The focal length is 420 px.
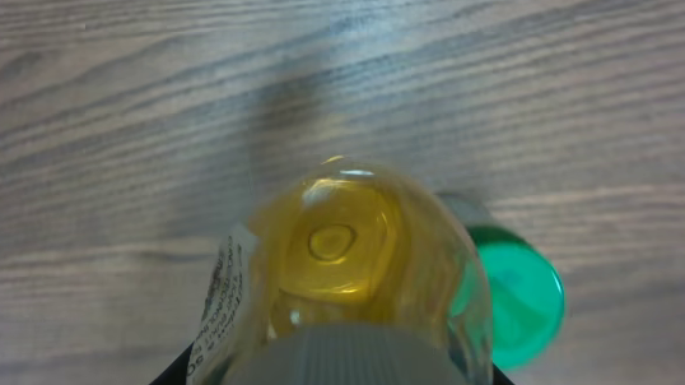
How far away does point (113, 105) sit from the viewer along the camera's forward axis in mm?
235

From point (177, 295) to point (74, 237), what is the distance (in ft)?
0.239

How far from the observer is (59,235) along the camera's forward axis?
0.252m

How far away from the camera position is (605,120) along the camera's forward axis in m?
0.258

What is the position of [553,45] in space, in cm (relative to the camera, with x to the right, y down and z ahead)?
(12.5, -8.7, 24.5)

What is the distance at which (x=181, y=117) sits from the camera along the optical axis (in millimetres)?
240

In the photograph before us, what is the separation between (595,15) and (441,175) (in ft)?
0.422

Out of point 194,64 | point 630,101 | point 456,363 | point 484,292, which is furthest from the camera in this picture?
point 630,101

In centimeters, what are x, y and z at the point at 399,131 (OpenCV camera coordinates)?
(3.4, -3.7, 25.1)

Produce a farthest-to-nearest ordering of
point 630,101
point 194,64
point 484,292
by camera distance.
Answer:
point 630,101 → point 194,64 → point 484,292

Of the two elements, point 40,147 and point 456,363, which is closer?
point 456,363

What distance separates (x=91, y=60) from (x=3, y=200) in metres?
0.104

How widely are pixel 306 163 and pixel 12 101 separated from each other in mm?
174

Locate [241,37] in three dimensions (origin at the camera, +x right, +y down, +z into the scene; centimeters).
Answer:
(-5.8, -8.8, 23.1)

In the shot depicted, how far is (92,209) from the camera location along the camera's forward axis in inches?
9.83

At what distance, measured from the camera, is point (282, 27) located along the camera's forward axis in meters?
0.232

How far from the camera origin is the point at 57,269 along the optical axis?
25.7 centimetres

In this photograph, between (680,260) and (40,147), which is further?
(680,260)

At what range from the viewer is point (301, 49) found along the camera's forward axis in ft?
0.772

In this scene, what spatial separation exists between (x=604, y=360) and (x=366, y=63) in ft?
0.882

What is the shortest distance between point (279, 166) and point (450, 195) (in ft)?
0.356

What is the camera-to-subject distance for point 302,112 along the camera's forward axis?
0.801ft
